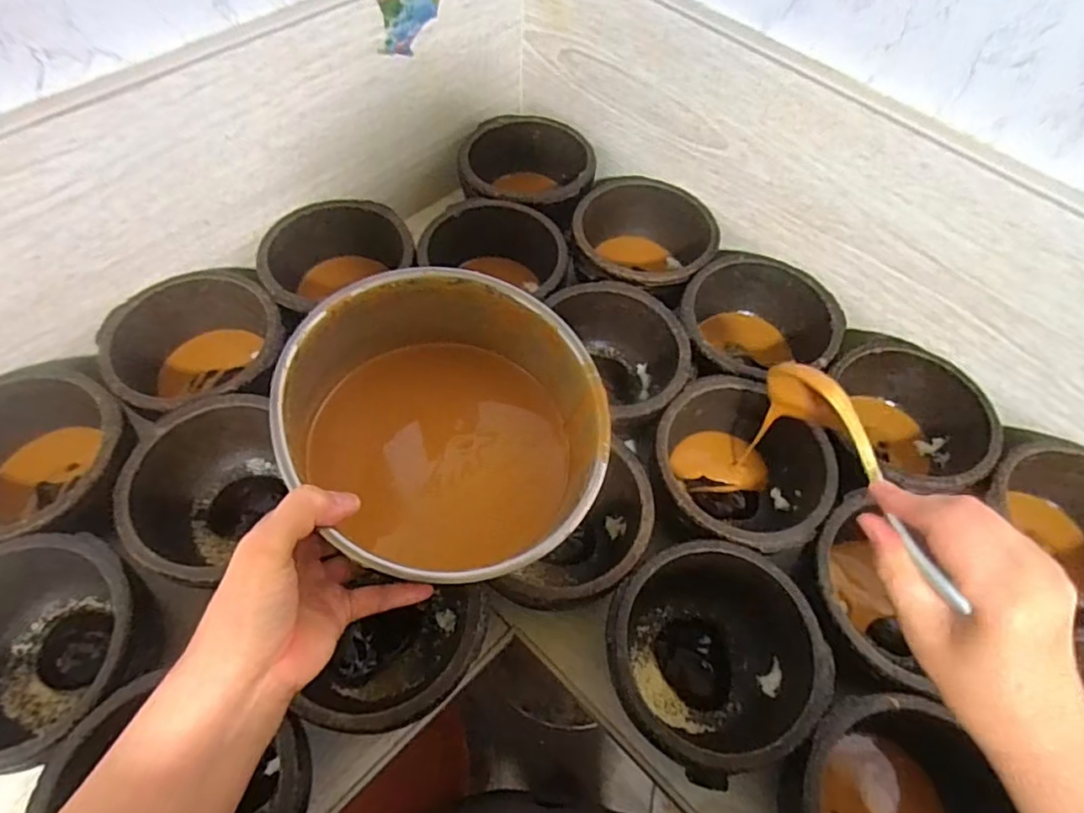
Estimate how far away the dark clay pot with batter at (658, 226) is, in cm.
64.8
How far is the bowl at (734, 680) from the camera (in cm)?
44.9
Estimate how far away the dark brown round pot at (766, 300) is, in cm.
60.3
